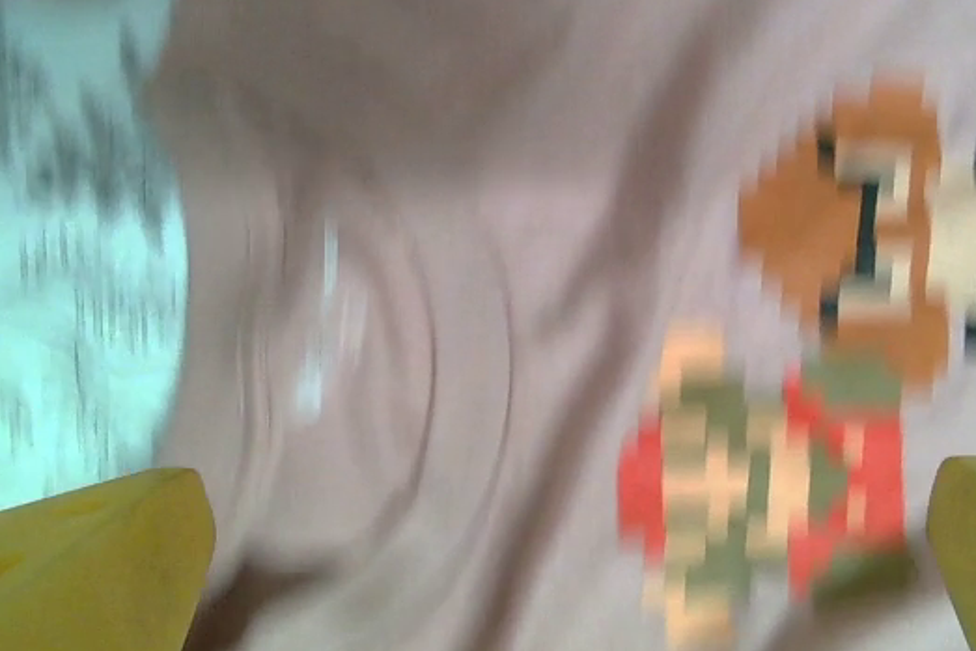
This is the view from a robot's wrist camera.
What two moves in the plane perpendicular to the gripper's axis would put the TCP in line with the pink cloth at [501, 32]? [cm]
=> Left 2.0 centimeters, up 2.8 centimeters.
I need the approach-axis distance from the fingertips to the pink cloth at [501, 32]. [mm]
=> Roughly 166 millimeters.
